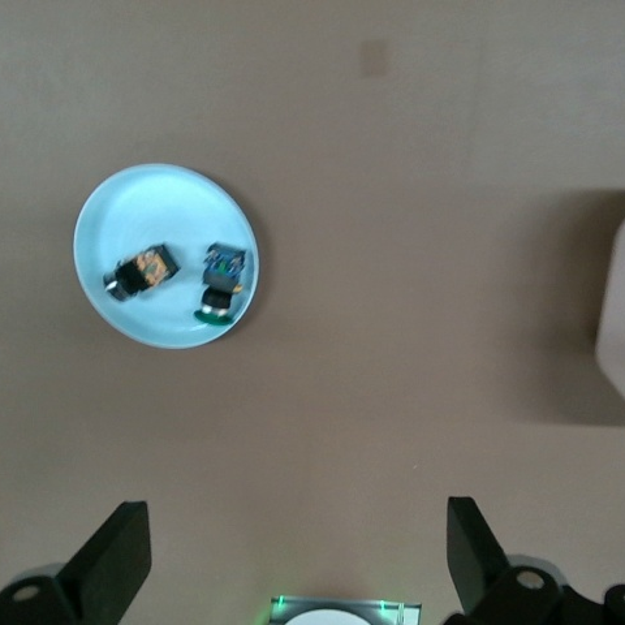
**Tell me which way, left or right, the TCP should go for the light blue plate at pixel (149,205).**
left

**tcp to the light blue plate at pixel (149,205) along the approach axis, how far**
roughly 34.9 cm

